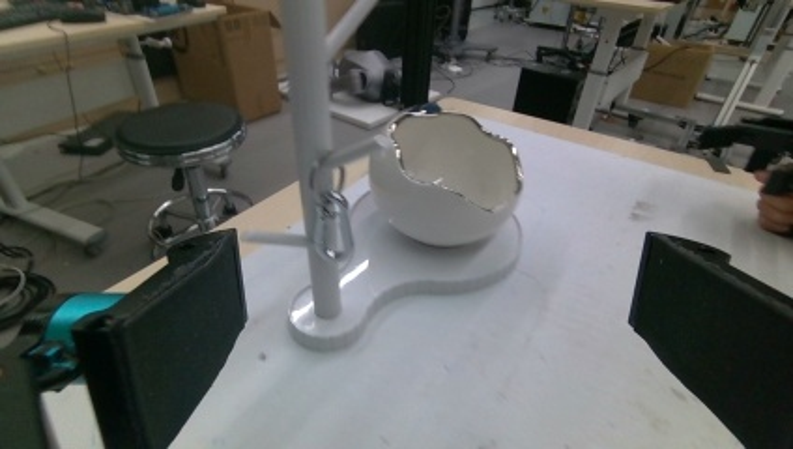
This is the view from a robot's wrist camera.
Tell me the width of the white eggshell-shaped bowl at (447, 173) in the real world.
132 mm
